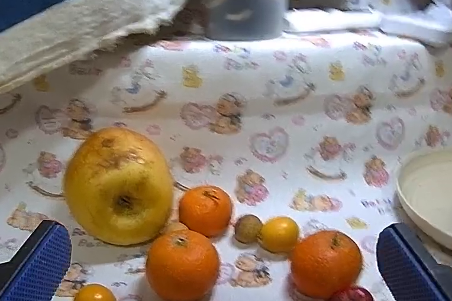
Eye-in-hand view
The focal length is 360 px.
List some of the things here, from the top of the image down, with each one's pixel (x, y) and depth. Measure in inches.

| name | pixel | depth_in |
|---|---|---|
| large yellow fruit | [119, 184] | 9.5 |
| orange fruit | [207, 210] | 10.7 |
| small yellow fruit | [248, 227] | 10.6 |
| small yellow fruit | [279, 234] | 10.1 |
| orange fruit | [325, 263] | 8.0 |

